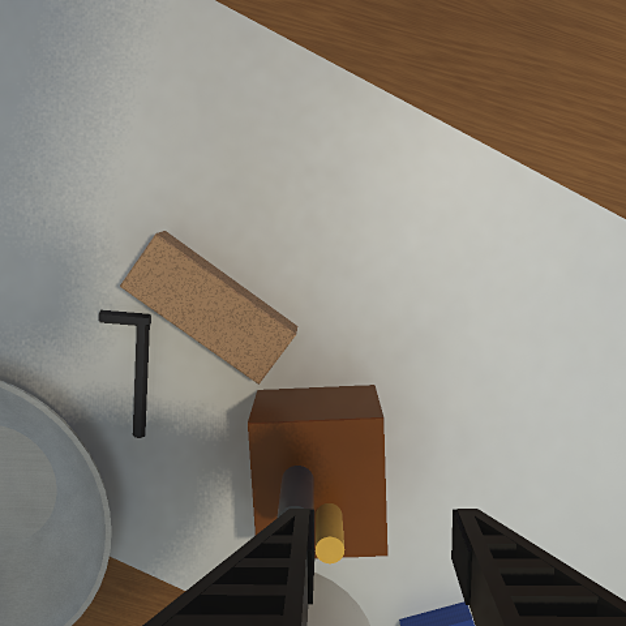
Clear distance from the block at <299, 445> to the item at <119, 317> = 55 millimetres
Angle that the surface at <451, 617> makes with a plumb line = 1 deg
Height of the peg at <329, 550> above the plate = 29 millimetres
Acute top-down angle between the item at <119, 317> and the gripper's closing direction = 84 deg
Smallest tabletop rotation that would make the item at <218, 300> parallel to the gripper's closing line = 37 deg
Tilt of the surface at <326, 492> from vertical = 90 deg
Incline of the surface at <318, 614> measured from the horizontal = 90 deg
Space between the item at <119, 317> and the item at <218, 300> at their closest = 7 millimetres
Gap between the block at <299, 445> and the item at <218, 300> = 9 millimetres
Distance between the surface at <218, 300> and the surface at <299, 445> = 76 millimetres
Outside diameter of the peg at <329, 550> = 12 millimetres
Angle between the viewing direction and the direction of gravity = 11 deg
